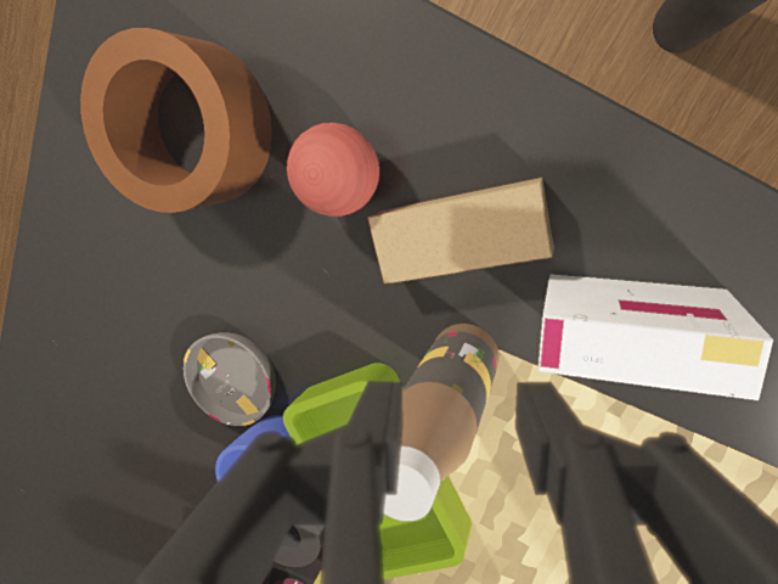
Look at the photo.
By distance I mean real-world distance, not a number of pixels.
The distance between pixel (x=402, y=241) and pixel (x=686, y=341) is 16.9 cm.
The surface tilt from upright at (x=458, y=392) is 0°.
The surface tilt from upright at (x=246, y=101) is 0°.
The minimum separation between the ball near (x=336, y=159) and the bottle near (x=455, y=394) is 10.0 cm.
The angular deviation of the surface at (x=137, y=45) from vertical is 90°.
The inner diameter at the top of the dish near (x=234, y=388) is 7.6 cm.
